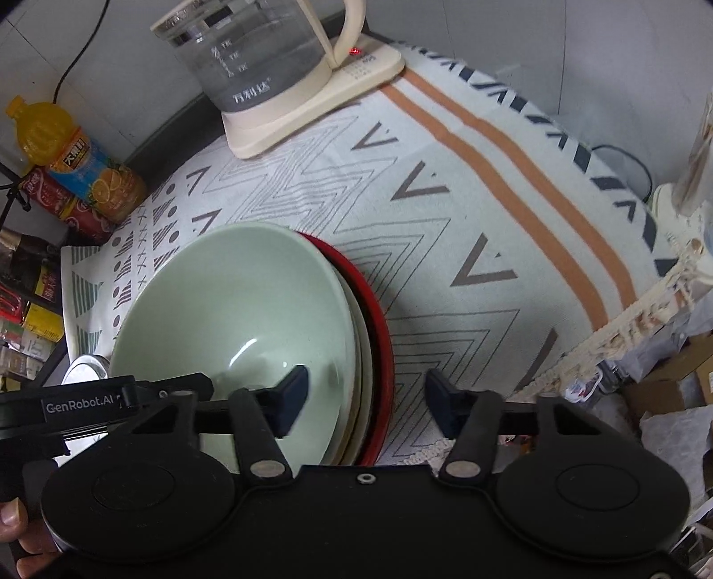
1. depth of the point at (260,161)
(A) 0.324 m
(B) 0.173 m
(A)
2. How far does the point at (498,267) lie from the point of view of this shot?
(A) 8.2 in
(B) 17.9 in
(A)
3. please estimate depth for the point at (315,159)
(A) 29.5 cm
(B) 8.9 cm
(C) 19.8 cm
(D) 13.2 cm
(A)
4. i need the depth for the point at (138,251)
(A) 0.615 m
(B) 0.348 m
(B)
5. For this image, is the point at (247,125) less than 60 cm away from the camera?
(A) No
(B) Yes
(B)
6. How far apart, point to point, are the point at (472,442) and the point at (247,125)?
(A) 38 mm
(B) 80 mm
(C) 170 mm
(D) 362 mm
(D)
